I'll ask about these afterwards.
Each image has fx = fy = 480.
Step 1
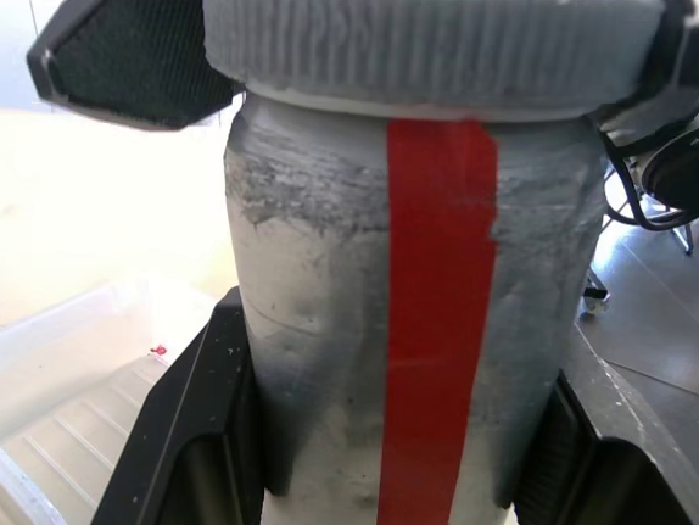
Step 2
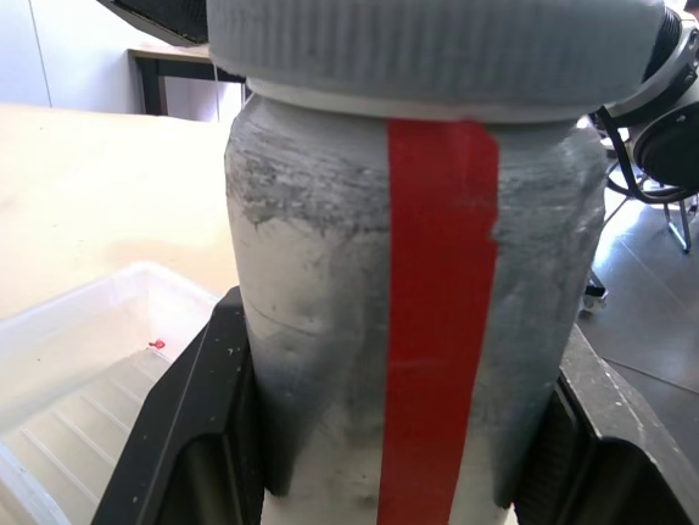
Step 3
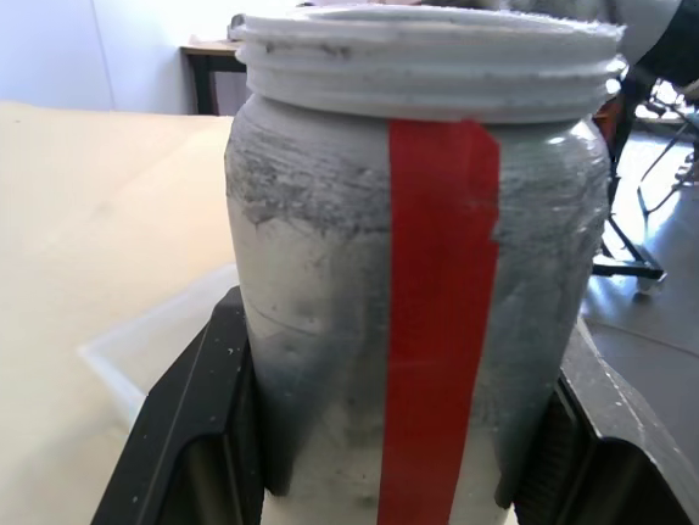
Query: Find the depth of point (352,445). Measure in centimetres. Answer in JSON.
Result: {"value_cm": 6.1}
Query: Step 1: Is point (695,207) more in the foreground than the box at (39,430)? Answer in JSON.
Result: {"value": false}
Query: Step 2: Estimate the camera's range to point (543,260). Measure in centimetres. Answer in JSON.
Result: {"value_cm": 5.6}
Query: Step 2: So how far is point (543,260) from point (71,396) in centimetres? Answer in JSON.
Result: {"value_cm": 23.4}
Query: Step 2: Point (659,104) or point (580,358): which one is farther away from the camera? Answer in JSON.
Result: {"value": "point (659,104)"}
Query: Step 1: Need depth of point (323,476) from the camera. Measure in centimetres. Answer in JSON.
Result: {"value_cm": 6.4}
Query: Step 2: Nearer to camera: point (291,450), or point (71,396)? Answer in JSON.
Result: {"value": "point (291,450)"}
